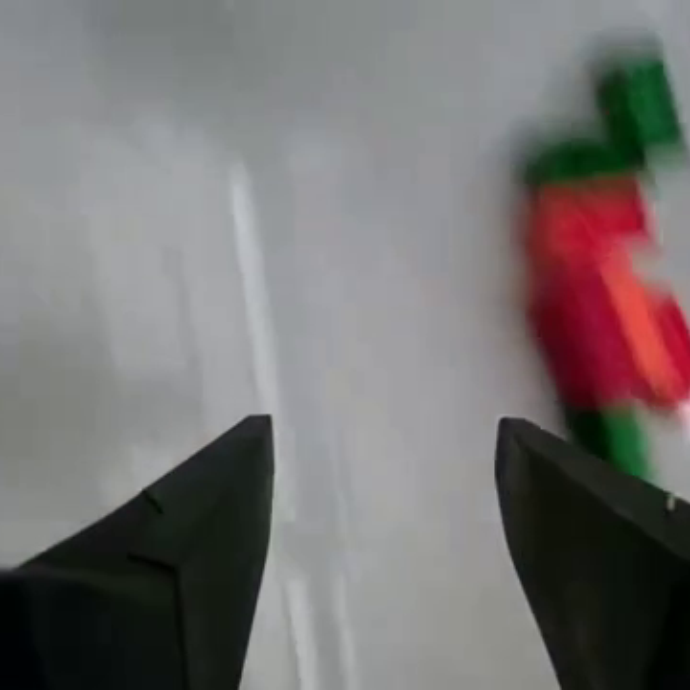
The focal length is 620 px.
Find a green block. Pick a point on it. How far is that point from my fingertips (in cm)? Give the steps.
Where the fingertips would meet: at (386, 451), depth ~ 10.9 cm
Green block: at (579, 160), depth ~ 31.1 cm
Ahead = object depth - fingertip depth = 31.1 - 10.9 = 20.2 cm
Right of the fingertips ~ 11.7 cm
Down from the fingertips ~ -11.2 cm
Distance = sqrt(ahead**2 + right**2 + down**2) = sqrt(20.2**2 + 11.7**2 + (-11.2)**2) = 25.9 cm
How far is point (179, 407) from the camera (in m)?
0.25
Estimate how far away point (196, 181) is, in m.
0.26
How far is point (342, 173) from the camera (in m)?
0.28
